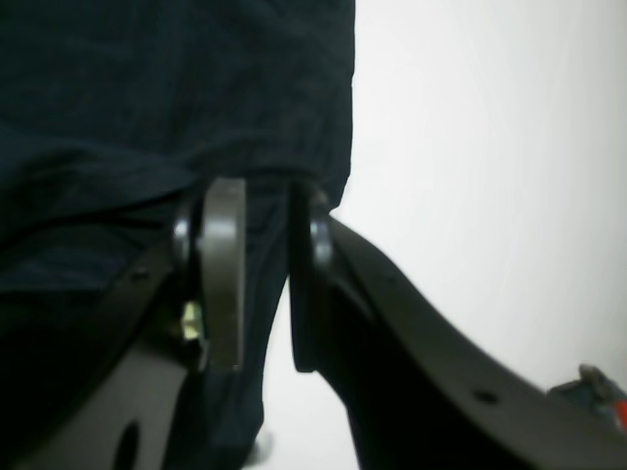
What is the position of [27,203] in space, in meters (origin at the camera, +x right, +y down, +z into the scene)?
(-0.121, -0.013, 0.176)

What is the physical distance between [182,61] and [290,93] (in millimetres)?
67

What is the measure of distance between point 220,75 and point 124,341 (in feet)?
0.677

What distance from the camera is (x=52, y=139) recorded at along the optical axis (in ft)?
0.604

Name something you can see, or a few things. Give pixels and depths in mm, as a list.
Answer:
- shirt (20, 133): 177 mm

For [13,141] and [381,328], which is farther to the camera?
[13,141]

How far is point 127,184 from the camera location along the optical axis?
201 millimetres

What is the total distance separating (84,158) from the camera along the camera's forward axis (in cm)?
18.9

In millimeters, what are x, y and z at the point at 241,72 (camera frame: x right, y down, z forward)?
(-41, -92, 249)

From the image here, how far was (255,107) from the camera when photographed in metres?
0.254

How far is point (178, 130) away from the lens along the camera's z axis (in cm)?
22.6

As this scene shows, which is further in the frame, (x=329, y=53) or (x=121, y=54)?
(x=329, y=53)

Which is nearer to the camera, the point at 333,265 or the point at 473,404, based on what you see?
the point at 473,404

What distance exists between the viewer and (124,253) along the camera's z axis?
0.203 metres

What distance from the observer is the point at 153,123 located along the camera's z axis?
0.712 feet

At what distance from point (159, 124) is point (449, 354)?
0.195 metres

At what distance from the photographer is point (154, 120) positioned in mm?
218

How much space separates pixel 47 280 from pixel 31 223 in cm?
2.5
